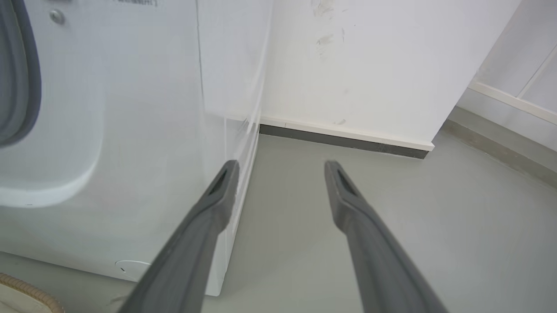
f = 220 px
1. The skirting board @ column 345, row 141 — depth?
Roughly 87.0 cm.
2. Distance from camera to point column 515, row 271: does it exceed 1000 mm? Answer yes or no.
No
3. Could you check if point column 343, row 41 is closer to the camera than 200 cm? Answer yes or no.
Yes
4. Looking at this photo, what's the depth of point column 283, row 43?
68.1 cm, roughly.
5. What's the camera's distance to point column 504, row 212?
Estimated at 71.2 cm.
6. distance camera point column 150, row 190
I'd estimate 21.5 cm.
